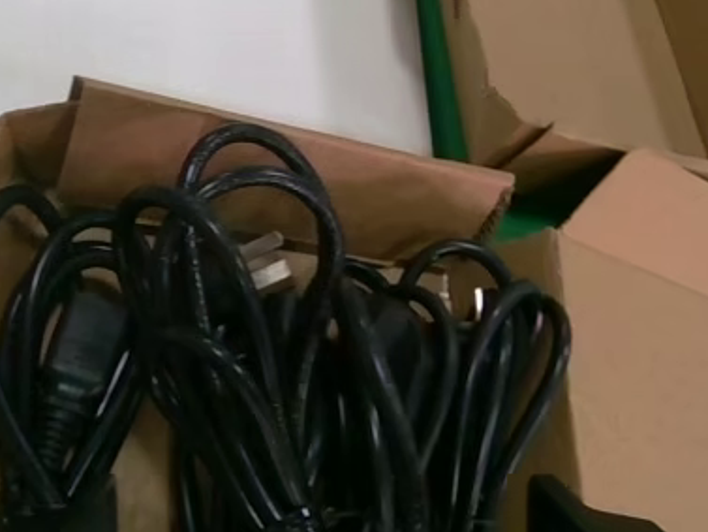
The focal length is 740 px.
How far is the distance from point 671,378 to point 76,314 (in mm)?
263

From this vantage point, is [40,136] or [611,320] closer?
[40,136]

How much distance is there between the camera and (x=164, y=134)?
0.244m

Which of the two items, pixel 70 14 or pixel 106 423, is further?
pixel 70 14

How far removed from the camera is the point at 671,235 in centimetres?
35.8

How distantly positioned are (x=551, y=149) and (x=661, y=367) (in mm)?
112

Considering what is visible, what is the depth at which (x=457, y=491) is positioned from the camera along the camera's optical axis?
0.265 metres

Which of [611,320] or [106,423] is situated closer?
[106,423]

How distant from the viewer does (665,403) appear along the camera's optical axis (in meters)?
0.345

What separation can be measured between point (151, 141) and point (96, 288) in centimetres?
5.3

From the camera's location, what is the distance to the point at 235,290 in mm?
222

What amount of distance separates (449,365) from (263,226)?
0.086 m

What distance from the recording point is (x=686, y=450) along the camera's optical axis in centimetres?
34.4

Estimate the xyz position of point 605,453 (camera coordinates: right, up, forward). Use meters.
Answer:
(0.096, -0.072, 0.303)

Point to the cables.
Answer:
(267, 393)

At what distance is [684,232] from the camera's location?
1.181 feet

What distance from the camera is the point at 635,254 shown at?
353mm

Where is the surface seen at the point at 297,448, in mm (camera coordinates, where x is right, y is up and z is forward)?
(-17, -53, 220)
